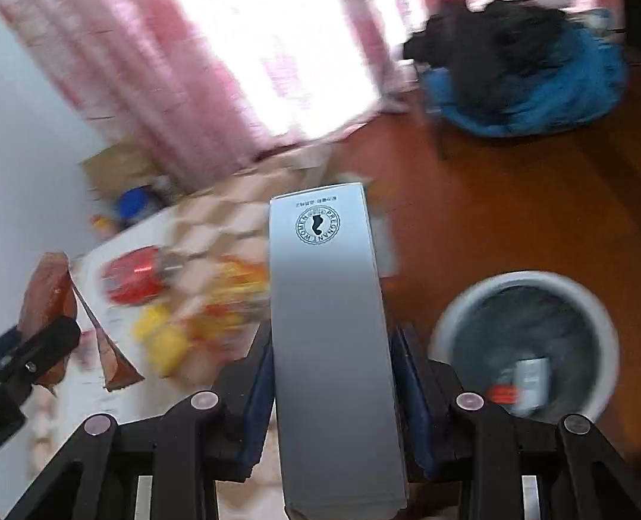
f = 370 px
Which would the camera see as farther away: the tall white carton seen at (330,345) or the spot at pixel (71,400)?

spot at pixel (71,400)

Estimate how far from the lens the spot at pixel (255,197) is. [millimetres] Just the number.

493

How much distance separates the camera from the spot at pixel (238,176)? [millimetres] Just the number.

534

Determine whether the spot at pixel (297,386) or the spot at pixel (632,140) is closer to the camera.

spot at pixel (297,386)

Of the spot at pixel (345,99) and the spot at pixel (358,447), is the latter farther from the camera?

No

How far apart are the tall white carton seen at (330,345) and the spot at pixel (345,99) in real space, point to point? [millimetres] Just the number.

1085

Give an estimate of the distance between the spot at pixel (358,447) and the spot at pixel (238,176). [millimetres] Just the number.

494

